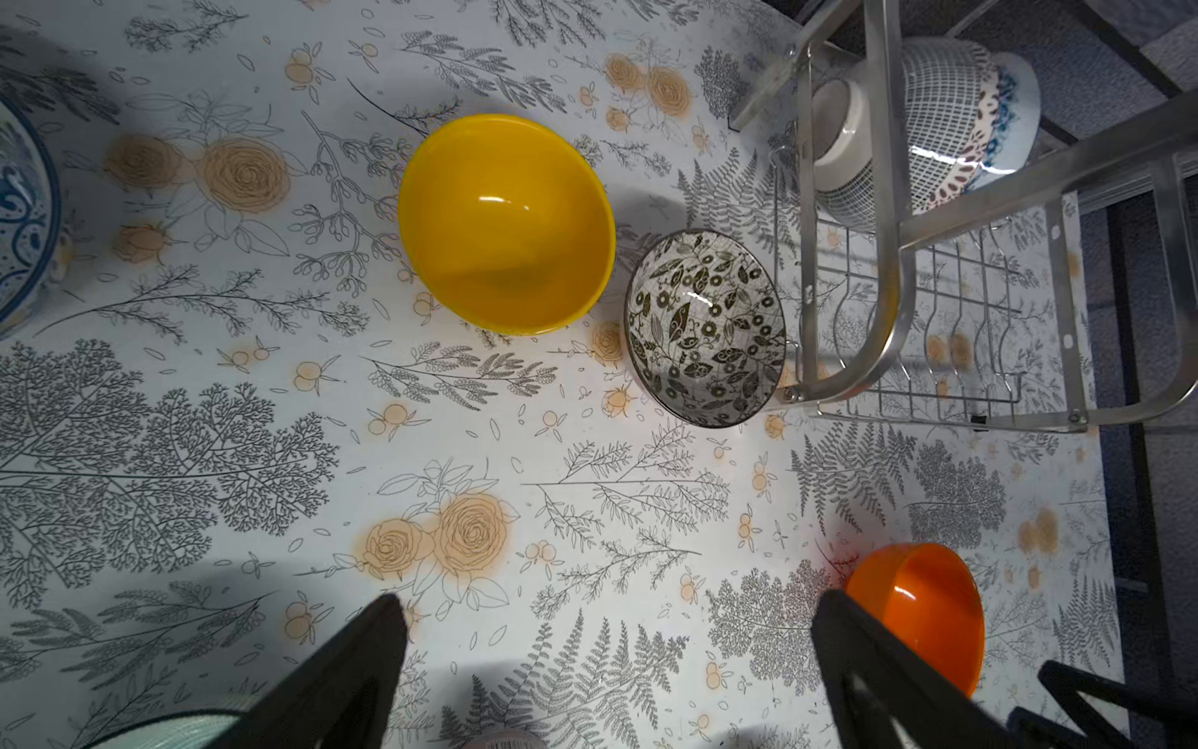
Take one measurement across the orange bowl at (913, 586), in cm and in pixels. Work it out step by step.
Real span ≈ 10.4 cm
Edges: (875, 551), (983, 645)
Apparent span = √((983 − 875)² + (645 − 551)²) = 143 px
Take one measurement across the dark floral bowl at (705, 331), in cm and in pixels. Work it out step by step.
Real span ≈ 10.7 cm
Edges: (624, 328), (784, 328)
Apparent span = 784 − 624 = 160 px
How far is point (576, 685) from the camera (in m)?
0.259
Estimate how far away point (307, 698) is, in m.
0.069
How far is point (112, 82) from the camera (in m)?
0.210
